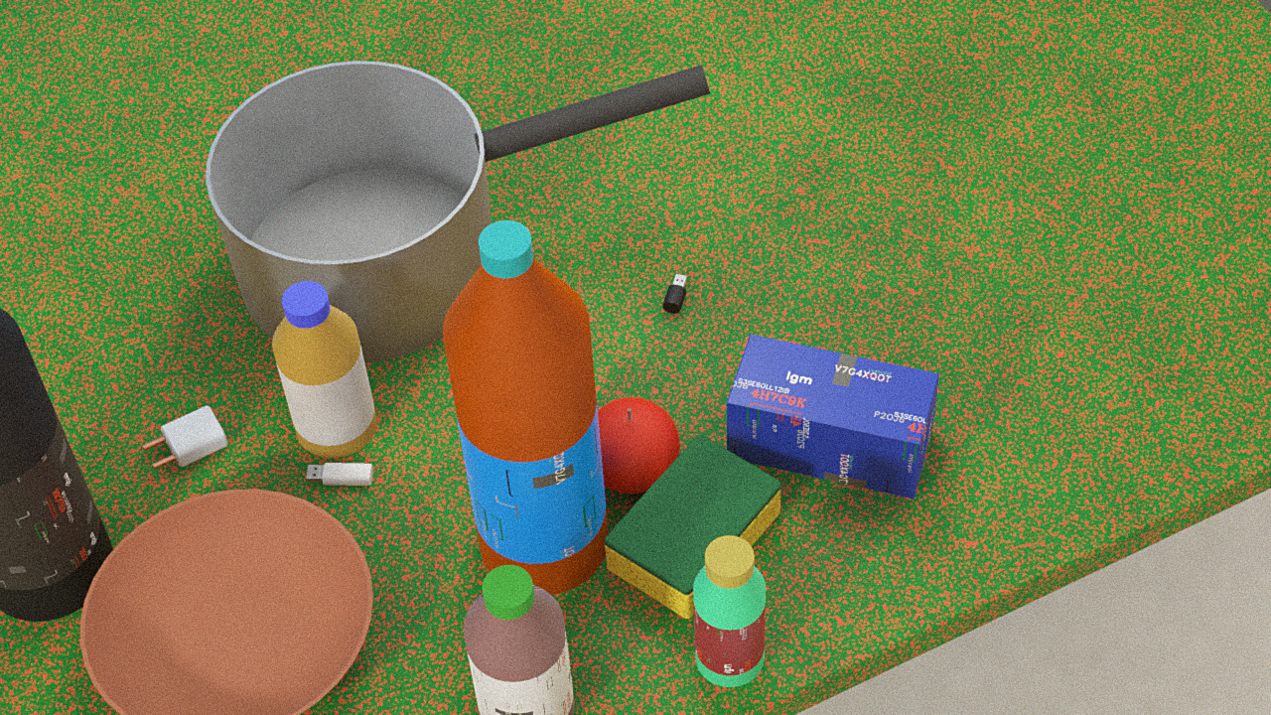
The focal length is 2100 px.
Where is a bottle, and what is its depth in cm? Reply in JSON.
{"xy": [323, 373], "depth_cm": 141.1}
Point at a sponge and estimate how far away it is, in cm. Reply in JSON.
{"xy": [690, 520], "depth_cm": 139.8}
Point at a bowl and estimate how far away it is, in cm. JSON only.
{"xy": [227, 609], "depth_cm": 140.7}
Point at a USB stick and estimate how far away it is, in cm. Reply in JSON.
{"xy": [341, 474], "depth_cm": 146.6}
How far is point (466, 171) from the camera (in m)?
1.598
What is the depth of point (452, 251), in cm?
149.2
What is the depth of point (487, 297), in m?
1.208
